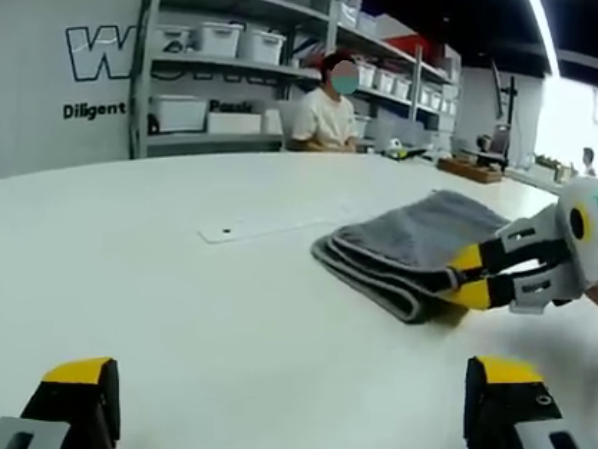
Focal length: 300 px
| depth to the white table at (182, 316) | 214 mm |
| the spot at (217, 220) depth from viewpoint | 407 mm |
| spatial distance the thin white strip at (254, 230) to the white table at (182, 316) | 187 mm |
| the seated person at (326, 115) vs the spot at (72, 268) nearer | the spot at (72, 268) |
